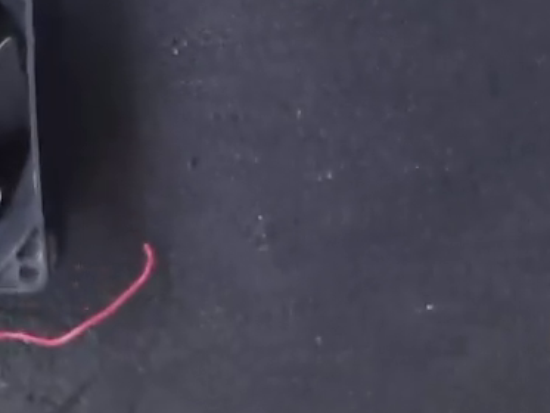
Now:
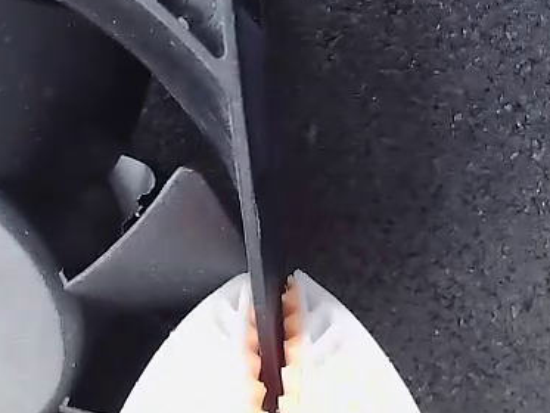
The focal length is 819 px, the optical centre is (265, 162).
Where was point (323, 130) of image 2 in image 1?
[68, 56]
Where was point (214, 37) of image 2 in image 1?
out of view
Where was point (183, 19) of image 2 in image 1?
out of view
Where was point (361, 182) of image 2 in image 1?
[88, 84]
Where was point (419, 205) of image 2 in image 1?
[120, 97]
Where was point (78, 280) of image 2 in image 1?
out of view
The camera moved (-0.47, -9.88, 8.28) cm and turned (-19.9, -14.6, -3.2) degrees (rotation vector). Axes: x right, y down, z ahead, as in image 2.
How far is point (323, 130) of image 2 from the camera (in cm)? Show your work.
In image 1: (68, 56)
Lens distortion: too large to triangulate
Depth by eye ~ 11.6 cm
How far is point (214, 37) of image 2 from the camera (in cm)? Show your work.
In image 1: out of view, so can't triangulate
Depth by eye ~ 8.0 cm
